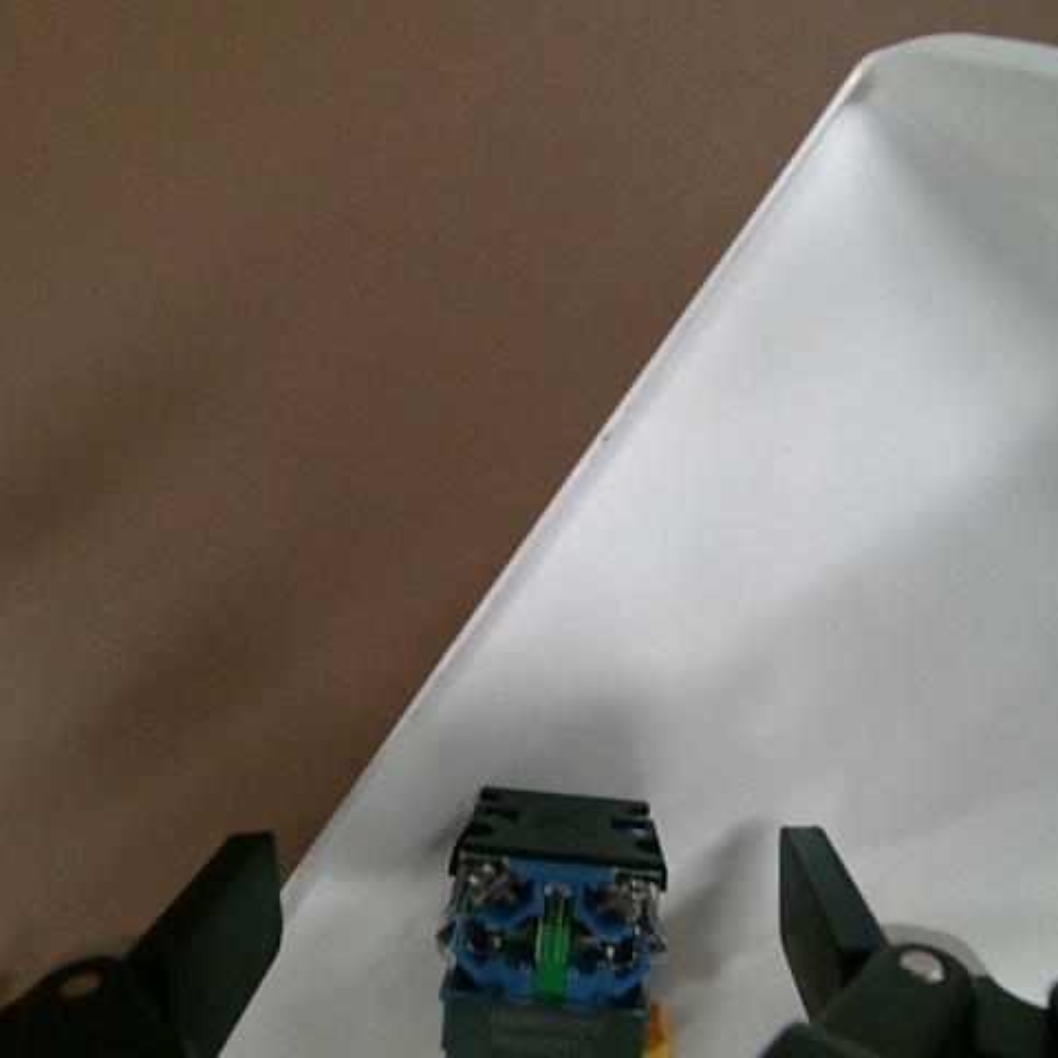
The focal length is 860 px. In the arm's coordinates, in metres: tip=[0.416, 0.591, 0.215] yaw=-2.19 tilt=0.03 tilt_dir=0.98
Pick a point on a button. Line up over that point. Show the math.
Button: pixel (552, 926)
Going straight down, the gripper lands at: (529, 842)
Offset right in the picture ≈ 0.005 m
Offset up in the picture ≈ -0.005 m
Picture right, in the arm's axes = (cos(yaw), sin(yaw)) = (cos(-2.19), sin(-2.19)) = (-0.580, -0.814)
Picture up, in the arm's axes = (-sin(yaw), cos(yaw)) = (0.814, -0.580)
Move = offset right × picture right + offset up × picture up = 0.005 × (-0.580, -0.814) + (-0.005) × (0.814, -0.580) = (-0.007, -0.001) m
New position = tip + move = (0.416, 0.591) + (-0.007, -0.001) = (0.409, 0.590) m
Distance to move = √((-0.007)² + (-0.001)²) = 0.007 m
Lined up before the move (within 0.02 m)? 0.007 < 0.02, so yes
